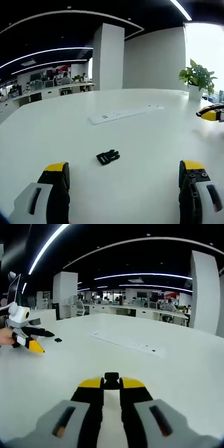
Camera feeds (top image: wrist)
straight-line distance the smooth white bench at column 154, row 135 to the flat white power strip at column 122, row 113 = 13.6 centimetres
farther item, the flat white power strip at column 122, row 113 vs the surface at column 57, row 91 = the surface at column 57, row 91
foreground pick, the smooth white bench at column 154, row 135 vs the surface at column 202, row 107 = the smooth white bench at column 154, row 135
distance camera to the surface at column 80, row 78 = 403.5 centimetres
the surface at column 80, row 78 / the surface at column 202, row 107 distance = 436.8 centimetres
lens-to-surface at column 53, row 141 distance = 17.1 centimetres
